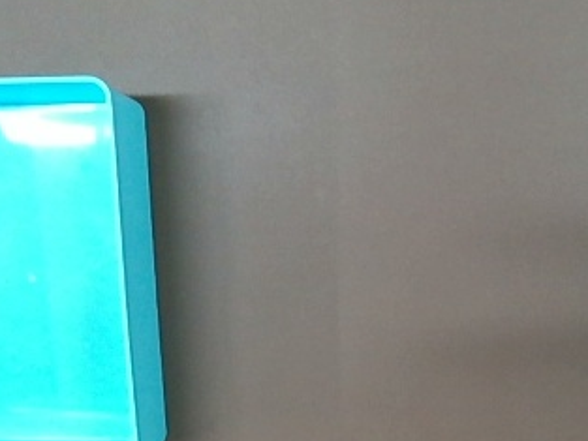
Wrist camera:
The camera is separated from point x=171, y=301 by 64.2 cm.
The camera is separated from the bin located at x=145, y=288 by 60.8 cm.
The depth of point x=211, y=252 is 63.4 cm.
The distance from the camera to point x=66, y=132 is 64.0 cm.
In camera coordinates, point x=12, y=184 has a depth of 65.0 cm.
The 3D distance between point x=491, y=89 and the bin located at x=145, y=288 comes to 32.5 cm.
